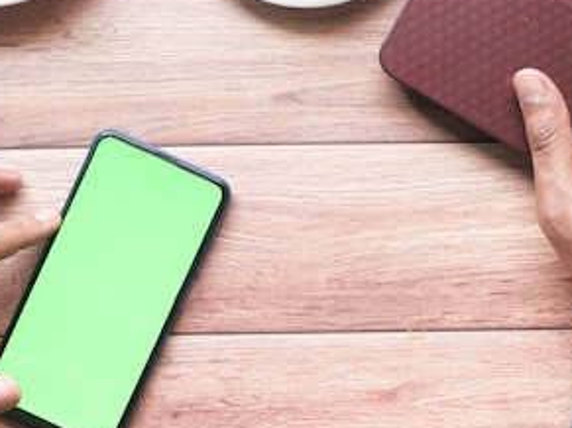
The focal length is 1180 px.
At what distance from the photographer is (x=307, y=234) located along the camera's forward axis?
3.03ft

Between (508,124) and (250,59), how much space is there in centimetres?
21

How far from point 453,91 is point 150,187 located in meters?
0.24

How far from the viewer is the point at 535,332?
0.92 metres

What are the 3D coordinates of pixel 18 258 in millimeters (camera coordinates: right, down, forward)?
(-210, 35, 921)

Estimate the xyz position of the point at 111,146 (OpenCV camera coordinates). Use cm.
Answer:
(-14, -5, 91)

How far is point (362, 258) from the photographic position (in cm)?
92

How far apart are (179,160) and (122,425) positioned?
0.21m

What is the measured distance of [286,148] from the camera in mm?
929

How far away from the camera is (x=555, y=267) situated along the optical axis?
3.04 ft

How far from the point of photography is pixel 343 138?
928 millimetres

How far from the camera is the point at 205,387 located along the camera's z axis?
912mm

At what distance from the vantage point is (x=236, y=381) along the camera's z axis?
0.91 metres

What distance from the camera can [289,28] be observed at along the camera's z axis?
3.06 feet

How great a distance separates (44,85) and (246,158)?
0.17 meters

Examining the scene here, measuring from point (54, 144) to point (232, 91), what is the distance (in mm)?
146

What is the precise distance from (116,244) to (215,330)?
0.10 meters

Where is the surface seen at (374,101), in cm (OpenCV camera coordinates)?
(7, -9, 93)
